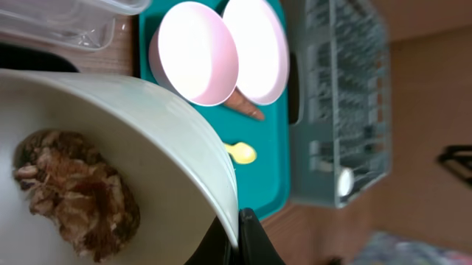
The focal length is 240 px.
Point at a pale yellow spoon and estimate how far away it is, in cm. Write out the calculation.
Position in the image: (241, 151)
Opposite edges: (239, 142), (241, 163)
Size in pixels = √((241 - 239)² + (163 - 142)²) = 21 px
True size ≈ 3.4 cm
Distance from the camera = focal length × true size / size in pixels = 240 × 3.4 / 21 = 38.9 cm
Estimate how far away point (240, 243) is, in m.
0.071
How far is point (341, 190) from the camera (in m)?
0.461
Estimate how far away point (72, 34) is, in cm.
22.0
